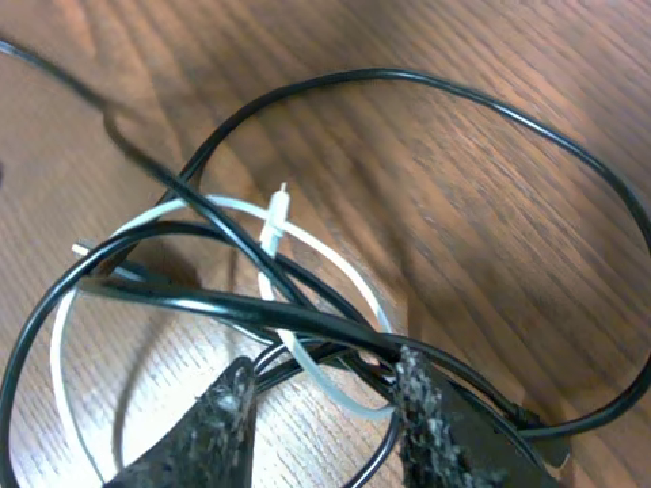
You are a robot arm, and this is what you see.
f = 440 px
Need depth of the point at (221, 25) from the camera. Roughly is fine.
Answer: 0.20 m.
Need depth of the point at (644, 382) from the camera. Roughly is fine.
Answer: 0.16 m.
Need depth of the point at (79, 407) from the camera. Roughly is fine.
Answer: 0.18 m.
Need depth of the point at (347, 278) from the camera. Roughly is fine.
Answer: 0.18 m.
Need depth of the point at (134, 149) from the camera. Roughly is fine.
Answer: 0.20 m.
Need depth of the point at (617, 277) from the camera. Roughly is fine.
Answer: 0.17 m.
The point at (520, 61) is how far from the camera? Roughly is fine.
Answer: 0.19 m.
